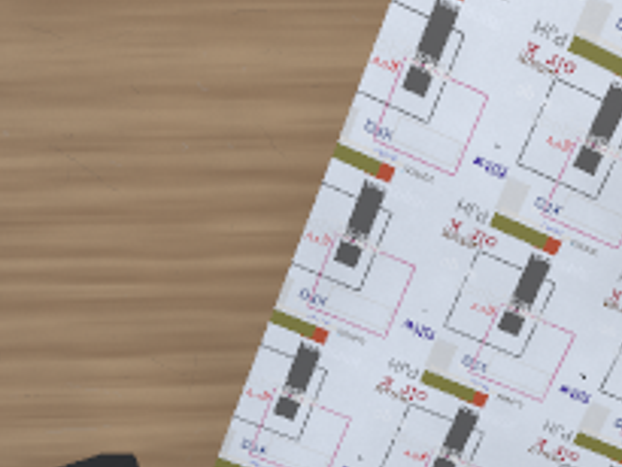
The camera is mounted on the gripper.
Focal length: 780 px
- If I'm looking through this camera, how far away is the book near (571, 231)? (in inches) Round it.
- ~8 in
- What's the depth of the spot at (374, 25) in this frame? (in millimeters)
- ~226 mm
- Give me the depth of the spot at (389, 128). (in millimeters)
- ~217 mm
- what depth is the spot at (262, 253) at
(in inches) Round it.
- ~10 in
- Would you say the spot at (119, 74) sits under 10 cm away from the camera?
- No
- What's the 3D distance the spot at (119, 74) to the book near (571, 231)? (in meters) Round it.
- ~0.13 m
